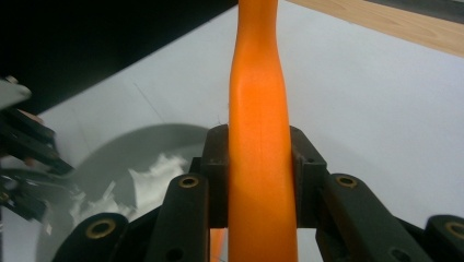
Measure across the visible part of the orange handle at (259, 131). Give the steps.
True size ≈ 2.2 cm
Edge pixels: (230, 131), (289, 131)
Size in pixels = 289 − 230 = 59 px
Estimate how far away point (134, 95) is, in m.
0.333
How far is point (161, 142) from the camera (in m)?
0.258
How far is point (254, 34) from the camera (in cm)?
10.0
